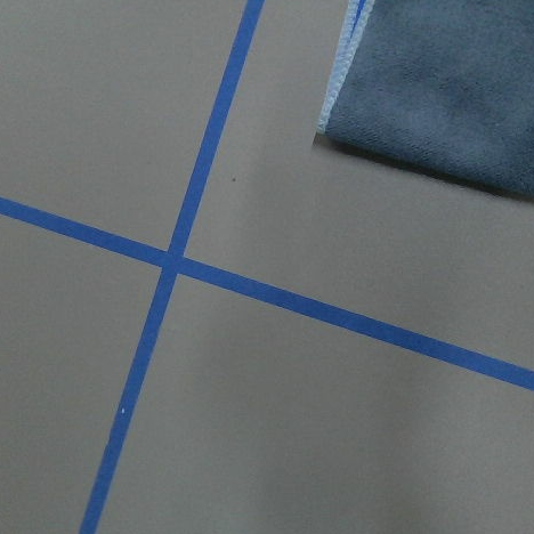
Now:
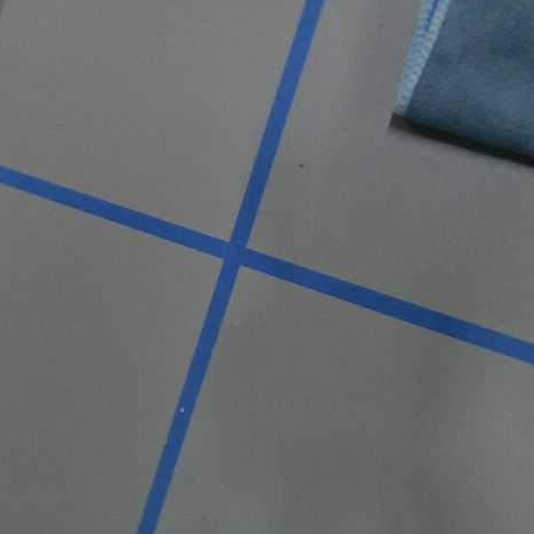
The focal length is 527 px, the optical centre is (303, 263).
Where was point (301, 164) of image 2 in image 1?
[234, 179]
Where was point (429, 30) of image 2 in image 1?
[346, 56]
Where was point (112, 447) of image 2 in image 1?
[56, 449]
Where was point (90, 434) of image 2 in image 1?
[35, 436]
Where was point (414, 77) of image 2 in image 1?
[332, 99]
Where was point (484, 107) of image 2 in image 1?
[395, 126]
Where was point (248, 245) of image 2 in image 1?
[185, 255]
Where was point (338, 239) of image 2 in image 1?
[267, 247]
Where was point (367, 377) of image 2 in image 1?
[296, 376]
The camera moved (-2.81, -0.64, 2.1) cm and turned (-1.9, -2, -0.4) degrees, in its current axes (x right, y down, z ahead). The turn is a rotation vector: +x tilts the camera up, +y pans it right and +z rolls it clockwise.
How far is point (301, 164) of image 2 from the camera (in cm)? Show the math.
Same point in image 1: (234, 179)
Lens distortion: small
Without the rotation = (234, 179) rotated by (1.9, 2, 0.4) degrees = (253, 161)
Disparity in x = 253 − 301 = -48 px
Pixels from centre = 253 − 303 = -50 px
Depth = (focal length × move right − pixels from centre × move ahead) ÷ disparity = (527 × (-2.81) − (-50) × 2.1) ÷ (-48) = (-1480.87 − (-105)) ÷ (-48) = -1375.87 ÷ (-48) = 28.7 cm
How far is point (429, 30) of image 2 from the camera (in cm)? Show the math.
Same point in image 1: (346, 56)
Lens distortion: small
Without the rotation = (346, 56) rotated by (1.9, 2, 0.4) degrees = (367, 35)
Disparity in x = 367 − 429 = -62 px
Pixels from centre = 367 − 303 = 64 px
Depth = (focal length × move right − pixels from centre × move ahead) ÷ disparity = (527 × (-2.81) − 64 × 2.1) ÷ (-62) = (-1480.87 − 134.4) ÷ (-62) = -1615.27 ÷ (-62) = 26.1 cm
